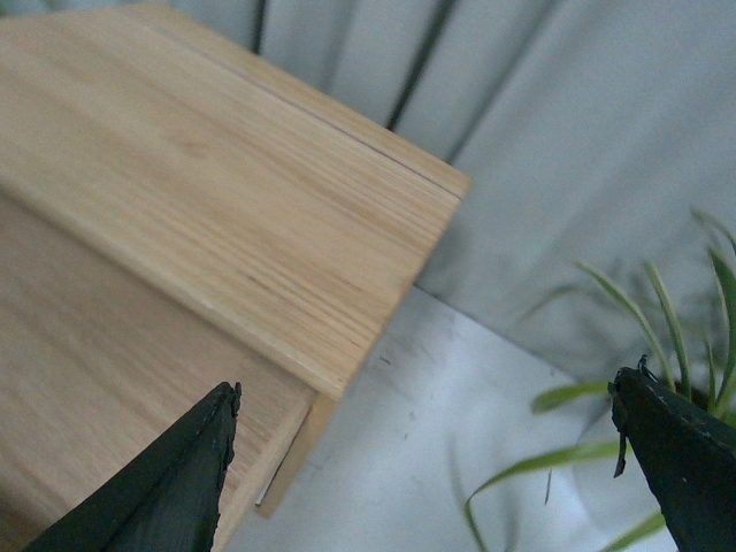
camera depth of the spot at [335, 79] = 0.45 m.
camera depth of the spot at [616, 52] = 0.35 m.
camera depth of the spot at [370, 53] = 0.41 m.
